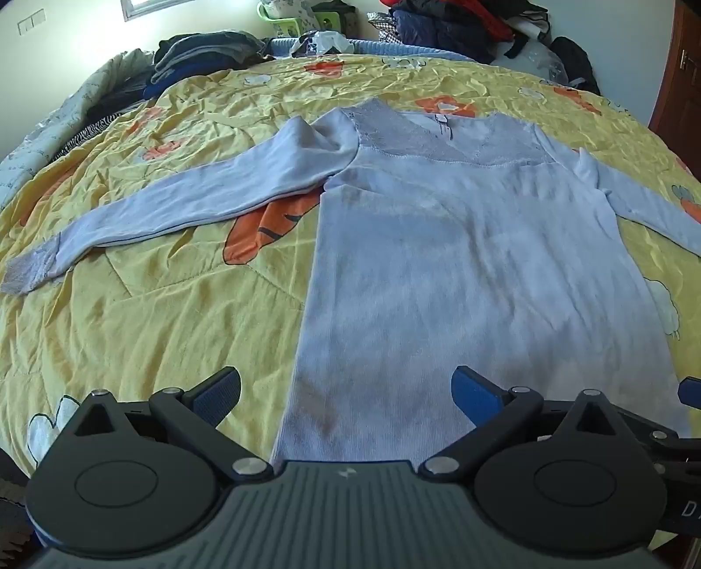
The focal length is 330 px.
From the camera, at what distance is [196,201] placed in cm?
29.7

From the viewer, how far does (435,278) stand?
220 mm

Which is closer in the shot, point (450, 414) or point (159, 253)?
point (450, 414)

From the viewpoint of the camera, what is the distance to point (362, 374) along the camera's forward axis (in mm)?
184

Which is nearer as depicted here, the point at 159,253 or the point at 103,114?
the point at 159,253

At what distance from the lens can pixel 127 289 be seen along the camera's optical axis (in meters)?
0.235

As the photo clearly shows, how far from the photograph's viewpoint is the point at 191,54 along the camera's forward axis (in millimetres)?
588

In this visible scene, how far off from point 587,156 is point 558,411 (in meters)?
0.412

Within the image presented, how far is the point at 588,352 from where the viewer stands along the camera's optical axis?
0.176 metres

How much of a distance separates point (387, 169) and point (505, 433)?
0.279 meters

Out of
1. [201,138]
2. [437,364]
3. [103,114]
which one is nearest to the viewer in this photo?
[437,364]

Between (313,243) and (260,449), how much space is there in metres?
0.153

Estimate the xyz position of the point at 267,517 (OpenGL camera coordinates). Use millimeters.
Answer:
(-13, -38, -45)

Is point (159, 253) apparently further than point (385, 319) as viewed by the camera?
Yes

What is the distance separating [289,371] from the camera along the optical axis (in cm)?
19.1

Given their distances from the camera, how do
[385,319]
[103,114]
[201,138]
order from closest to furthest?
[385,319] < [201,138] < [103,114]

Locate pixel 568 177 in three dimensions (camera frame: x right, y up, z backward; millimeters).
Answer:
(259, 134, -302)

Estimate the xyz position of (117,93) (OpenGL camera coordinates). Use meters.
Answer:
(-0.711, 0.614, -0.689)

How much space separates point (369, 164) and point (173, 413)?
0.939ft

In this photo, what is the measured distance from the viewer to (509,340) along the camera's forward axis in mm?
187

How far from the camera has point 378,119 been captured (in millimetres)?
369

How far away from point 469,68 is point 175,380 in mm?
804

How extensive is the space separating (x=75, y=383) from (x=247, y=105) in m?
0.461
